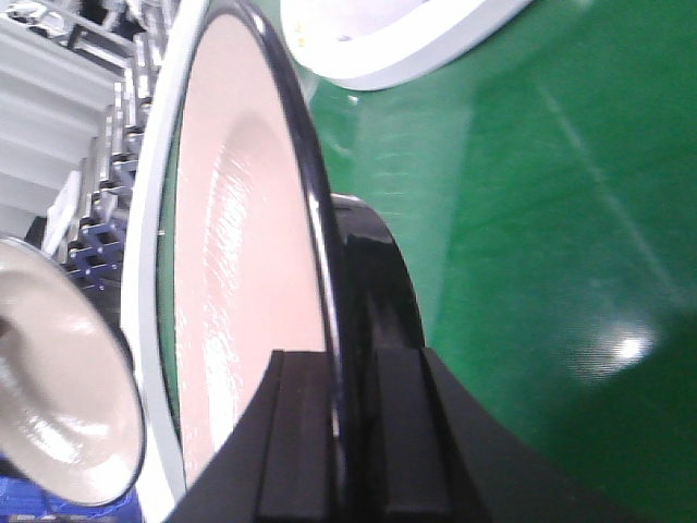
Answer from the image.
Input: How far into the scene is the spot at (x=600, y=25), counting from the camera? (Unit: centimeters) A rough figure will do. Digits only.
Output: 38
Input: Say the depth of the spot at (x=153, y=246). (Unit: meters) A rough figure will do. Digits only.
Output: 0.92
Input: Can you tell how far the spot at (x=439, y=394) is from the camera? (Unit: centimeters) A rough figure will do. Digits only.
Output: 9
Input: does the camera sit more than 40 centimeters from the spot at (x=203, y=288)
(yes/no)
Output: no
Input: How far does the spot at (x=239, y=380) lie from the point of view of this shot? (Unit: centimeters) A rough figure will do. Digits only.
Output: 23
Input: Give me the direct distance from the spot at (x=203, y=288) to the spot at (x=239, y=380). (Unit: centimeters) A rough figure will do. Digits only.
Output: 5
